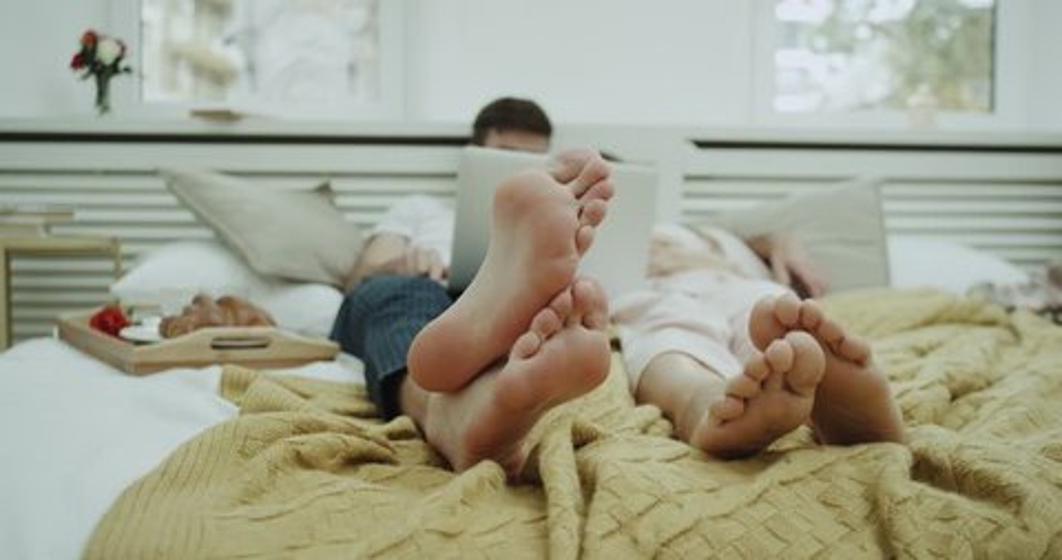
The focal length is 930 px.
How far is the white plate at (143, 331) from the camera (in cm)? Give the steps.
Edges: (118, 333), (159, 329)
Physical size ≈ 6.3 cm
Size in the image = sqrt((159 - 118)^2 + (333 - 329)^2) = 41 px
Distance from the camera = focal length * physical size / size in the image = 930 * 6.3 / 41 = 142.9 cm
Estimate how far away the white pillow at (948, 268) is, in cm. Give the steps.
Edges: (888, 260), (1025, 272)
Physical size ≈ 34.3 cm
Size in the image = sqrt((1025 - 888)^2 + (272 - 260)^2) = 138 px
Distance from the camera = focal length * physical size / size in the image = 930 * 34.3 / 138 = 231.2 cm
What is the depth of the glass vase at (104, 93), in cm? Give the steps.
Edges: (102, 77), (102, 115)
Physical size ≈ 10.3 cm
Size in the image = 115 - 77 = 38 px
Distance from the camera = focal length * physical size / size in the image = 930 * 10.3 / 38 = 252.1 cm
